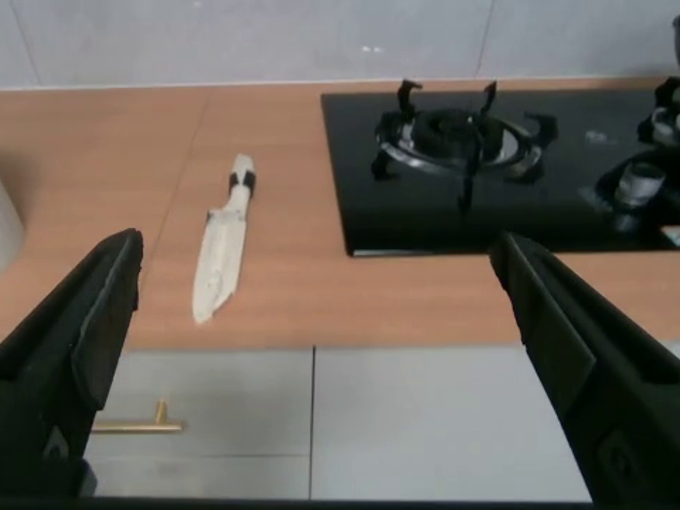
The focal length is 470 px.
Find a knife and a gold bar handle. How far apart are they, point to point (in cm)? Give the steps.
Knife: pixel (225, 220), depth: about 43.7 cm
Gold bar handle: pixel (138, 429), depth: about 51.6 cm
Difference in the image plane: about 25.2 cm
Depth difference = 51.6 - 43.7 = 7.9 cm
Distance = sqrt(difference in the image plane^2 + depth difference^2) = sqrt(25.2^2 + 7.9^2) = 26.4 cm
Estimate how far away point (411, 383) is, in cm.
48.2
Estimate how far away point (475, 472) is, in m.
0.63
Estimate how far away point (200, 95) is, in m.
0.70
